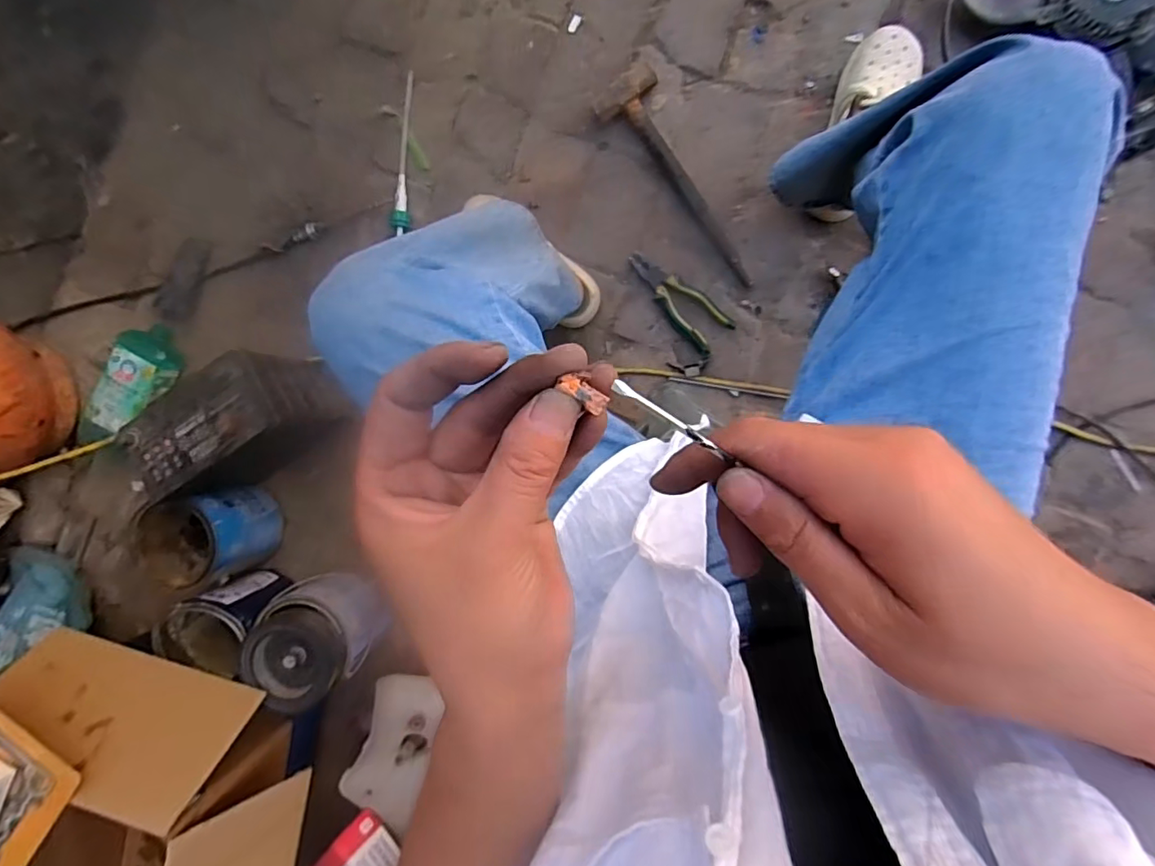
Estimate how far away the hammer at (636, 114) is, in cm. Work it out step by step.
Edges: (596, 101), (751, 282)
Real span across the line of sight ≈ 36.0 cm
Apparent span = √((751 − 596)² + (282 − 101)²) = 238 px
Focal length ≈ 540 px
Depth = focal length × real span ÷ apparent span = 540 × 36.0 ÷ 238 = 81.7 cm
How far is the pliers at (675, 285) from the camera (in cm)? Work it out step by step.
Edges: (629, 257), (711, 351)
Real span across the line of sight ≈ 19.4 cm
Apparent span = √((711 − 629)² + (351 − 257)²) = 125 px
Depth = focal length × real span ÷ apparent span = 540 × 19.4 ÷ 125 = 83.8 cm
